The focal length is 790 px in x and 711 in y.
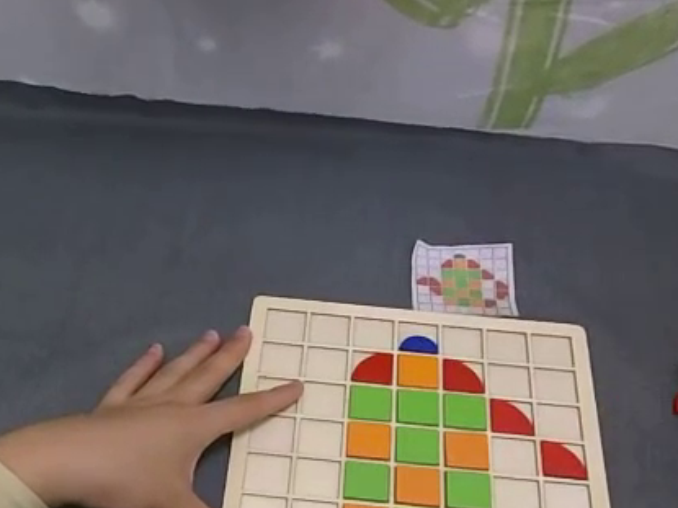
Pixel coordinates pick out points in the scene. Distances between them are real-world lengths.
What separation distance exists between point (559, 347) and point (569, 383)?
31 millimetres

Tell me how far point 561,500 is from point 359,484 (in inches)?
4.69

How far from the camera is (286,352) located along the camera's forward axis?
20.11 inches

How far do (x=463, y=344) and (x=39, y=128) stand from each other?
0.379 m

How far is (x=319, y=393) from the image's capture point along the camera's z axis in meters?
0.492

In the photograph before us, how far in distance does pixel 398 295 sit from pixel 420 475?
14.8 centimetres

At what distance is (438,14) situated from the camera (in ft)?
1.831

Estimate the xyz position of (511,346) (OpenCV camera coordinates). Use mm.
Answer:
(114, 69, 538)

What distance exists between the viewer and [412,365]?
1.679 feet

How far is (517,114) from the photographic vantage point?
649 mm

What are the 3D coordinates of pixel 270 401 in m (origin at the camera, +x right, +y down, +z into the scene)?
(-0.041, 0.099, 0.474)

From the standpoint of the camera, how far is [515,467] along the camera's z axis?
471 mm

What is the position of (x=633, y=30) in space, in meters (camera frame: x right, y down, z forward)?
(0.189, -0.156, 0.576)

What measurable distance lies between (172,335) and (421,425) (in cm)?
17.1

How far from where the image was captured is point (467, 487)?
0.457m

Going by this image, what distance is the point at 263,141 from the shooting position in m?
0.651

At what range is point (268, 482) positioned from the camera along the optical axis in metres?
0.445
